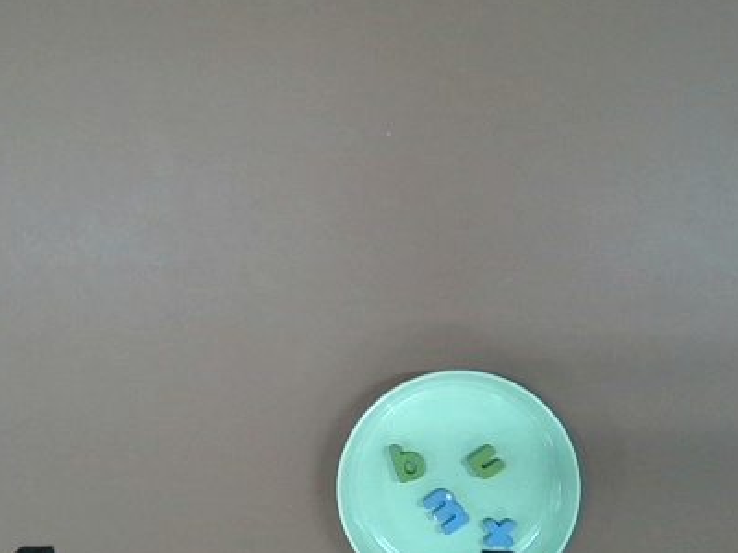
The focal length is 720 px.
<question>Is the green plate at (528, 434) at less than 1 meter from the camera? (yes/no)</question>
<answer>yes</answer>
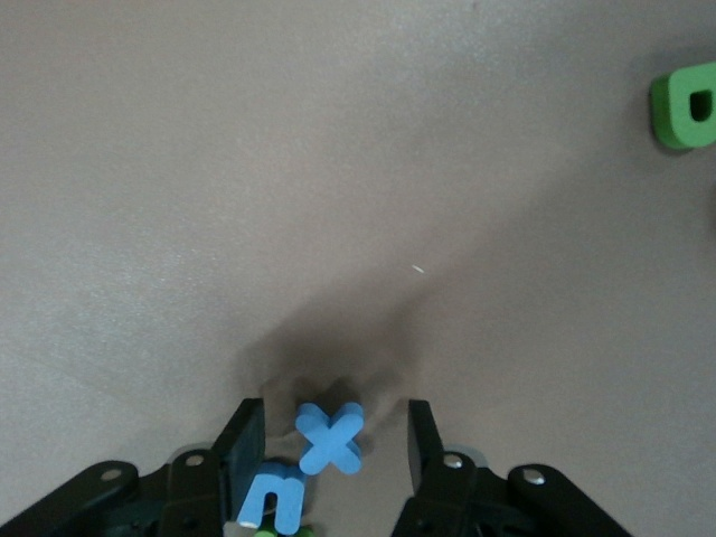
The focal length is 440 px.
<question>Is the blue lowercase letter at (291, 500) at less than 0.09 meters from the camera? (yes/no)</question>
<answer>no</answer>
